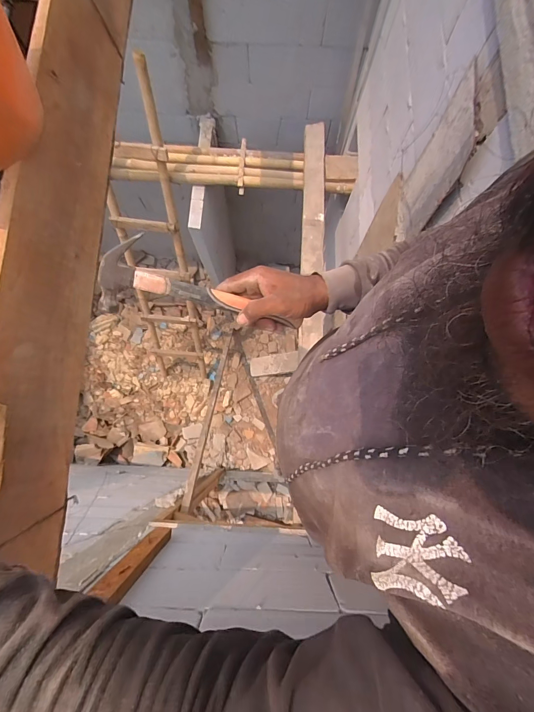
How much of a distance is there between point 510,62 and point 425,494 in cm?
84.5

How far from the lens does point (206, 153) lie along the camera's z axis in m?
2.02

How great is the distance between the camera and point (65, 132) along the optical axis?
474 mm

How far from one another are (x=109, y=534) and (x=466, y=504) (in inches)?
53.25

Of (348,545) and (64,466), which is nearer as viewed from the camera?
(348,545)

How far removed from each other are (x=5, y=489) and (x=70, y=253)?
323 mm

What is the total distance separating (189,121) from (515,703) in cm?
277.4

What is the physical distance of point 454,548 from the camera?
17.7cm

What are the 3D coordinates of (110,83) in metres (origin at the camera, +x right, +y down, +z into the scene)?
(-0.284, -0.494, 0.591)

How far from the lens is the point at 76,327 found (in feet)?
1.63

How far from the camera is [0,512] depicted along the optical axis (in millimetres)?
358

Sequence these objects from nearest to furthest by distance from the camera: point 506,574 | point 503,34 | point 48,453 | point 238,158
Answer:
point 506,574 < point 48,453 < point 503,34 < point 238,158

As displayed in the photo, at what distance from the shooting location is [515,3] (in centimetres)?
60.9

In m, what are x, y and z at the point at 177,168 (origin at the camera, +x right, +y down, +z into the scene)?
(-0.541, -1.129, 1.969)

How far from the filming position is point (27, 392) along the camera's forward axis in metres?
0.40

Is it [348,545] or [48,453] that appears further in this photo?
[48,453]

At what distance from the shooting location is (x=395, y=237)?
1129 mm

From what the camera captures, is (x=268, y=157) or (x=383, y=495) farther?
(x=268, y=157)

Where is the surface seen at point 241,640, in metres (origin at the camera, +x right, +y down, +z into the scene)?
(-0.022, 0.243, 0.279)

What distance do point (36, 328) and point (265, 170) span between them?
1.98 metres

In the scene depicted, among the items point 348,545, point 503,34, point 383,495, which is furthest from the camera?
point 503,34

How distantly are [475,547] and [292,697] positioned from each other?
142 millimetres

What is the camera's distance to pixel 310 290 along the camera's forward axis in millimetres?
437
